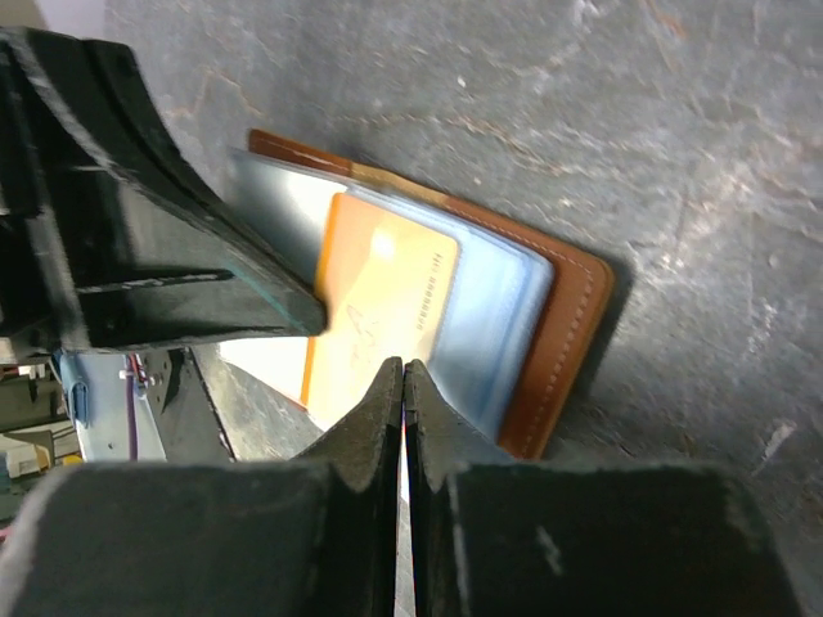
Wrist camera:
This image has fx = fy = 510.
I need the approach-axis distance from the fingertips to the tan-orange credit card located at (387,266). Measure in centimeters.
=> 3.0
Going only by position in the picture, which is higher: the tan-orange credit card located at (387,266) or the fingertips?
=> the tan-orange credit card located at (387,266)
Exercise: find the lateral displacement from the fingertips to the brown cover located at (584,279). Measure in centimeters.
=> right 4.2
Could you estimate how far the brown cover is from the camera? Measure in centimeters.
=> 11.4
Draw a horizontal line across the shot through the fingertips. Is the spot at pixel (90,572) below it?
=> yes
